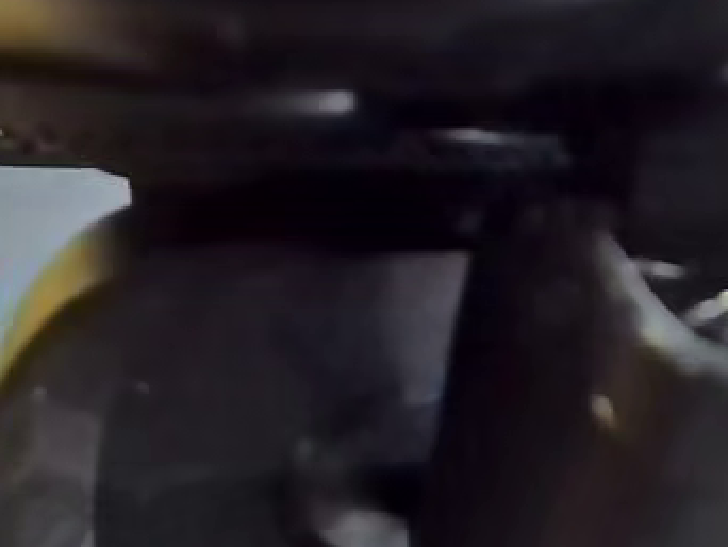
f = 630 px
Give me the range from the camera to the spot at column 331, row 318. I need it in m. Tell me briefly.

In camera coordinates, the spot at column 331, row 318 has a depth of 0.075 m.

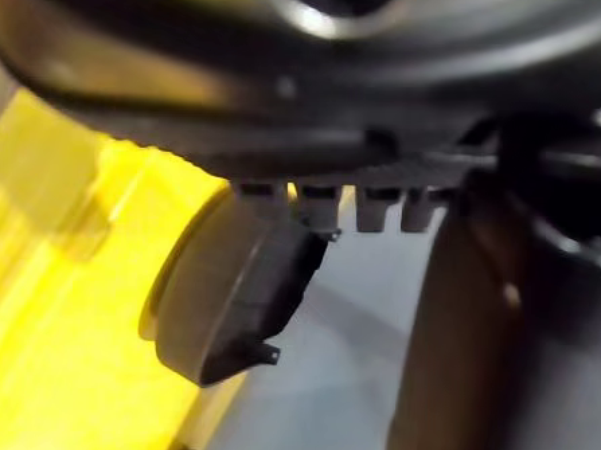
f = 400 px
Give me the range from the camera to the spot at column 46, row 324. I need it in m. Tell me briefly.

In camera coordinates, the spot at column 46, row 324 has a depth of 0.175 m.

